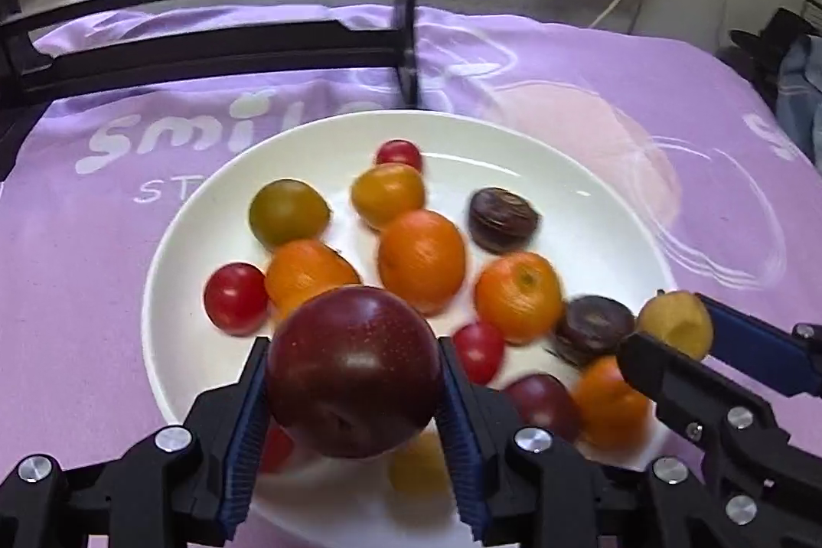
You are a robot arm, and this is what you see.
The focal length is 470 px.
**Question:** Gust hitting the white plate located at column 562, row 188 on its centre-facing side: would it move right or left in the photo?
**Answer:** right

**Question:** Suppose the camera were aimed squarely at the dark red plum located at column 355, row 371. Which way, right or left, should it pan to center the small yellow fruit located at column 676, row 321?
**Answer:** right

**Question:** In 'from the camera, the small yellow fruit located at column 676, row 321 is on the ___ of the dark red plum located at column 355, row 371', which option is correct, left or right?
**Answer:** right

